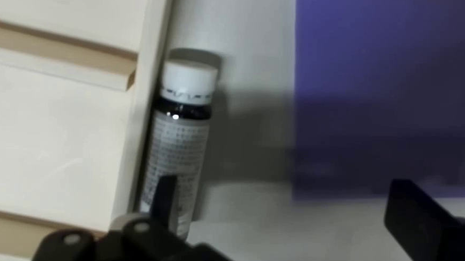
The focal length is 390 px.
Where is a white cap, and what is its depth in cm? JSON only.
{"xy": [190, 76], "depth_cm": 14.6}
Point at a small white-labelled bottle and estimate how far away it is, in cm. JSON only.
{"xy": [180, 116], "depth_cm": 14.9}
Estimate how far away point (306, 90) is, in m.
0.165
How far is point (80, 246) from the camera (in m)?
0.104
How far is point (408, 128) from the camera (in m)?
0.171
